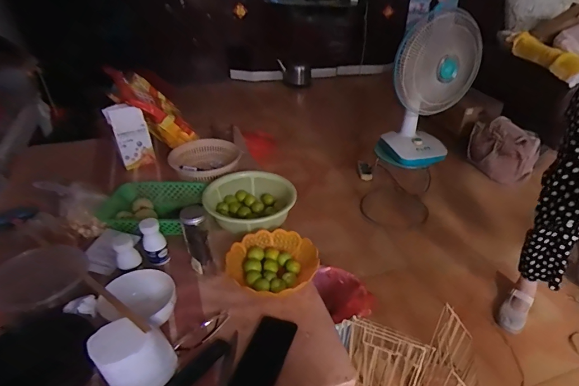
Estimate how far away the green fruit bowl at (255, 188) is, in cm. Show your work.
Edge pixels: (203, 207), (297, 194)
Physical size ≈ 25.7 cm
Size in pixels = √((297 − 203)² + (207 − 194)²) = 95 px
Focal length ≈ 370 px
Distance from the camera = focal length × physical size / size in pixels = 370 × 25.7 / 95 = 100.1 cm
